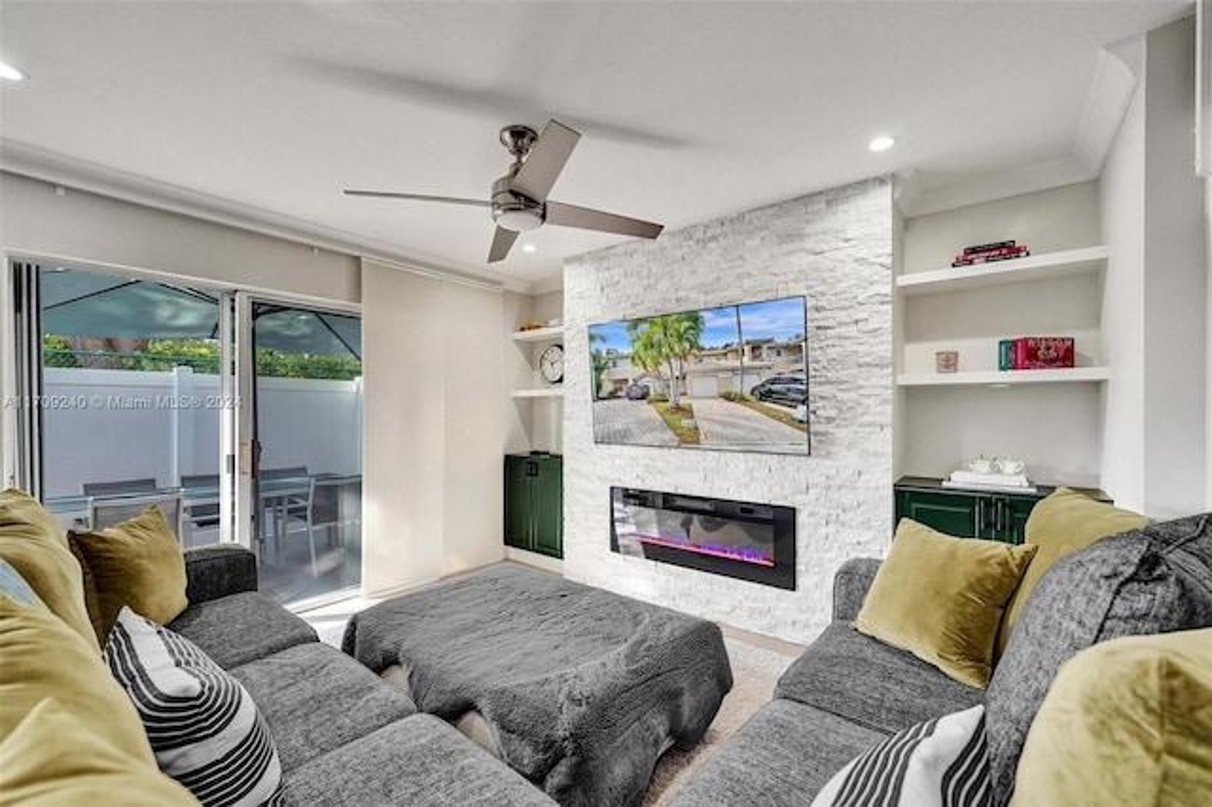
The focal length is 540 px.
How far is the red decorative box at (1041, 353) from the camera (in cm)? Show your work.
Endpoints: (1014, 355), (1075, 353)
Real size: about 30.5 cm
Apparent size = sqrt((1075 - 1014)^2 + (355 - 353)^2) = 61 px
Distance from the camera = focal length * real size / apparent size = 540 * 30.5 / 61 = 270.0 cm
